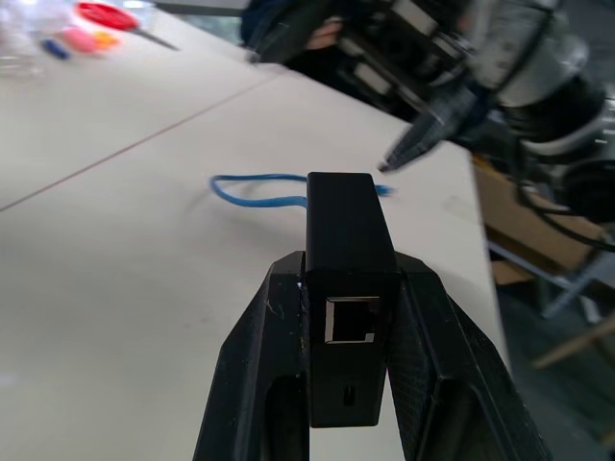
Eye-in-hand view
1. Depth to the small black box at pixel (350,289), please. [cm] Answer in JSON.
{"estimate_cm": 7.5}
2. Distance of point (115,39) from camera < 100 cm? Answer in JSON.
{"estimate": true}
3. between point (520,54) and point (473,294) which is further from camera
Answer in JSON.
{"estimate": "point (473,294)"}
4. How far is the small black box at pixel (350,289) from point (196,201)? [cm] Answer in JSON.
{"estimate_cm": 26.0}
5. Which would the camera see as farther away: point (329,400) or point (196,201)? Answer in JSON.
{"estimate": "point (196,201)"}
